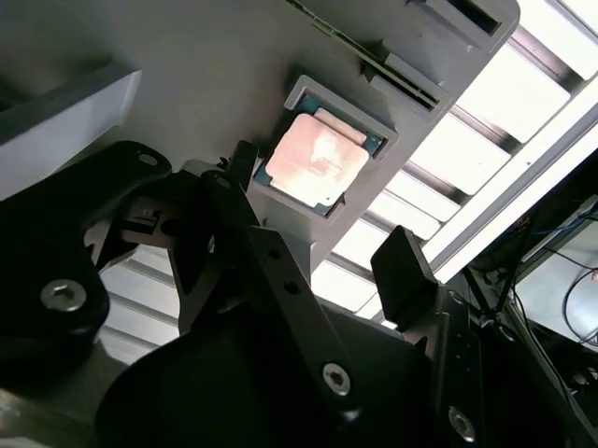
- Find how much deeper the cpu at x=317, y=159 is than the spot at pixel x=416, y=357 in this image.
- ~0.103 m
- From this vantage point, how far off is the spot at pixel x=590, y=165?
- ~0.985 m
- camera to the spot at pixel x=35, y=108 distance pls
- ~0.121 m
- The spot at pixel x=180, y=159 closer than the spot at pixel x=407, y=67?
- no
- Tell me the distance between the camera and the spot at pixel x=264, y=28.
- ~0.169 m
- I'd like the distance from the camera to the spot at pixel x=364, y=391.
- ~0.066 m
